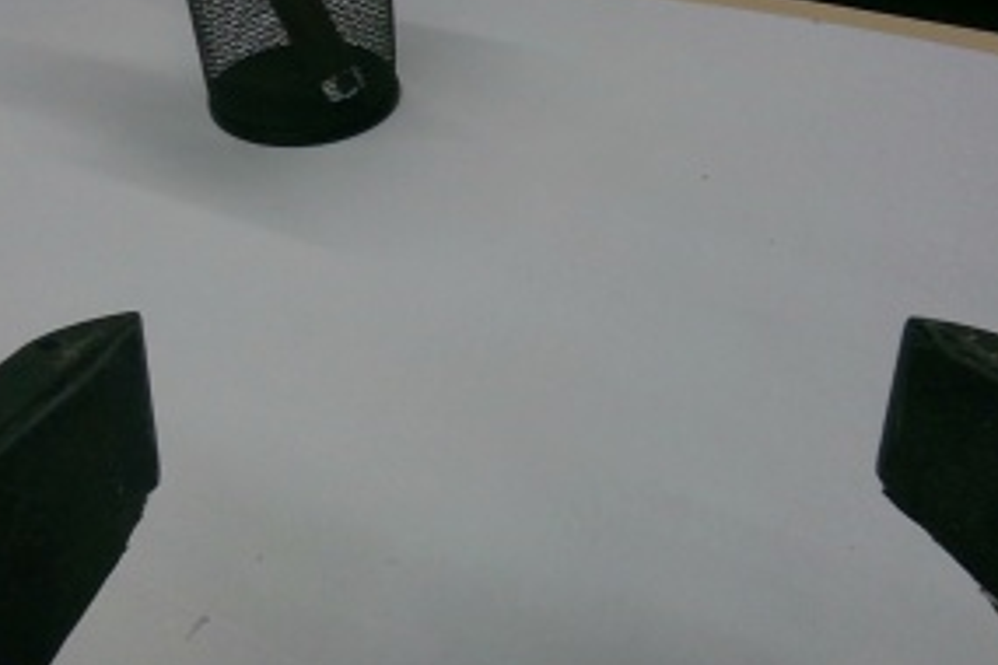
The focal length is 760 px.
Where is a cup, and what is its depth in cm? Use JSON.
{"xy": [281, 8], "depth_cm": 26.8}
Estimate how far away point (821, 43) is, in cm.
36.9
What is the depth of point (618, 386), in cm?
21.2
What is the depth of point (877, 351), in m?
0.221
